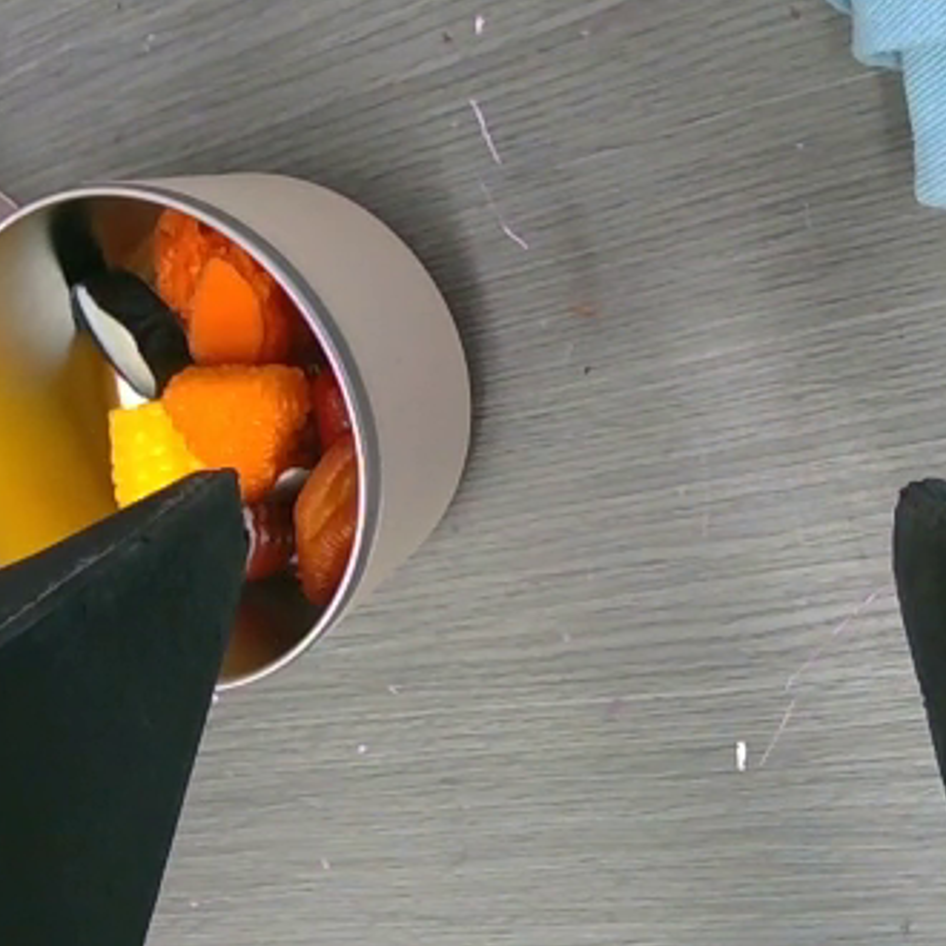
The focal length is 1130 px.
* **gripper lateral delta to the food seen at [225, 417]:** 8.0 cm to the left
* **fingertips to the food seen at [225, 417] along approach axis:** 7.6 cm
